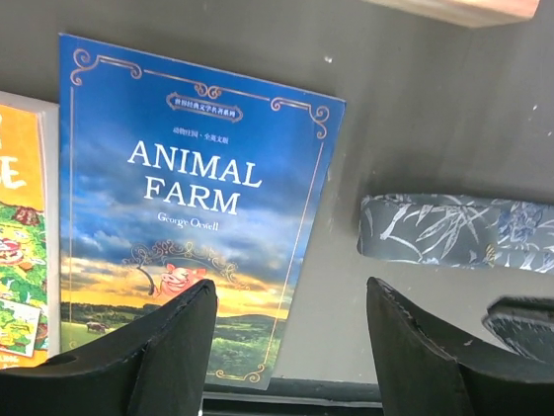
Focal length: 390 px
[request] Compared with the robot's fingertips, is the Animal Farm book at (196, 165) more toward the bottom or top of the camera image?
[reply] top
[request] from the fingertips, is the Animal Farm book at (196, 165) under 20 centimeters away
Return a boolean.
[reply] true
